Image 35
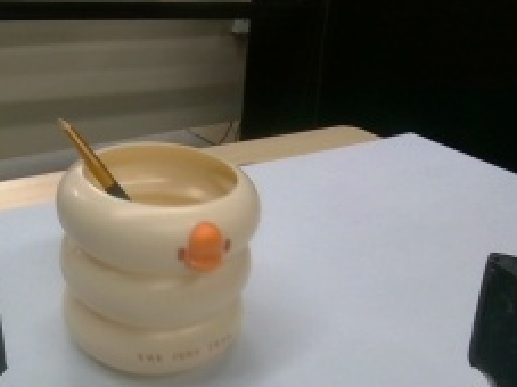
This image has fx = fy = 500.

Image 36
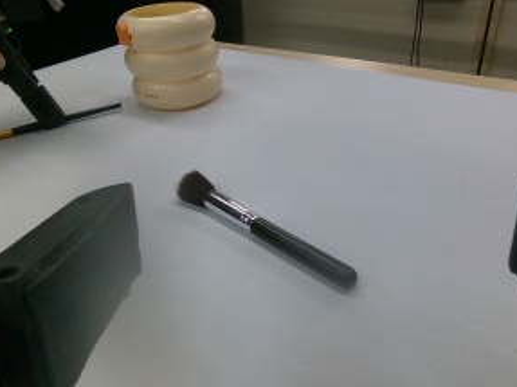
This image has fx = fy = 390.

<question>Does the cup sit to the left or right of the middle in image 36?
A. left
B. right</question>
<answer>A</answer>
